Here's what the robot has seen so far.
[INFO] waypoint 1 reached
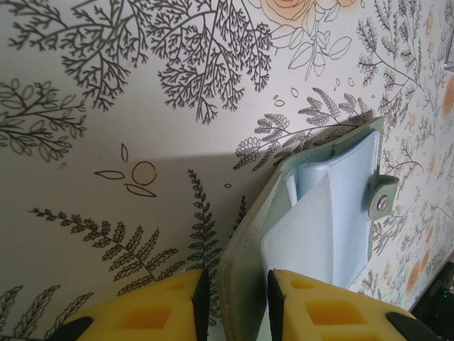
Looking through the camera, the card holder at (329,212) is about 142 millimetres away.
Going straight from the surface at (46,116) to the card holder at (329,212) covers 121 millimetres.
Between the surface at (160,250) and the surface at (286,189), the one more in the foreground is the surface at (160,250).
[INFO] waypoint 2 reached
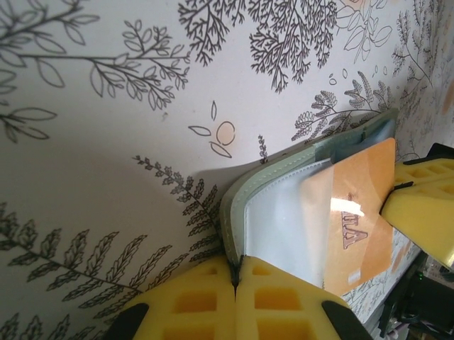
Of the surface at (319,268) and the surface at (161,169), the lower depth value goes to the surface at (161,169).
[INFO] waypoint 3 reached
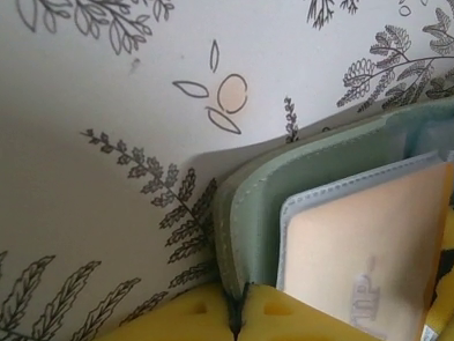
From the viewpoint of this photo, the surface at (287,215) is 93 millimetres away.
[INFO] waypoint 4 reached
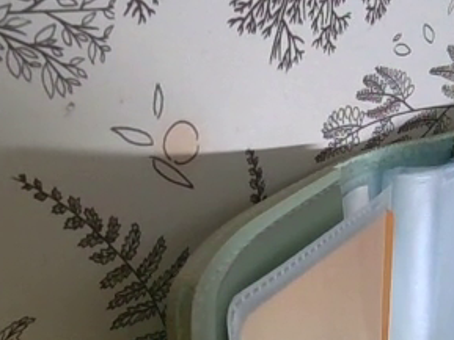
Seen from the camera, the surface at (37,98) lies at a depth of 82 millimetres.
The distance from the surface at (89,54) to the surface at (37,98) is 10 millimetres.
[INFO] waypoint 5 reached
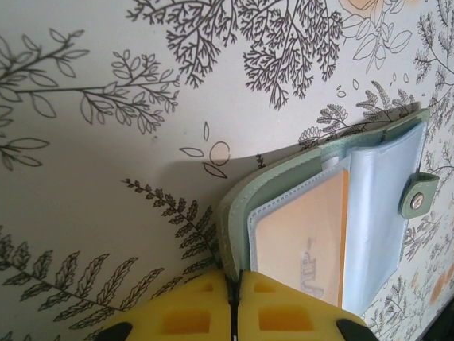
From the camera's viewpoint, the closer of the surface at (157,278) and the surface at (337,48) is the surface at (157,278).
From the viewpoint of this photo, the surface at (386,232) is 166 millimetres away.
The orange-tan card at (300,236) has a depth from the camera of 108 millimetres.
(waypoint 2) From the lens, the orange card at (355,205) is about 132 millimetres away.
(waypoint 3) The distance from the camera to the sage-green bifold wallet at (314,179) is 101 millimetres.
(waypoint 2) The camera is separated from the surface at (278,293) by 70 millimetres.
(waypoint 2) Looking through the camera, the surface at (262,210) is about 97 millimetres away.
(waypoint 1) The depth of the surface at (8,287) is 69 millimetres.
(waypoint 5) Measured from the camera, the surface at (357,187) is 133 millimetres away.
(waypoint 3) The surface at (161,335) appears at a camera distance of 73 millimetres.
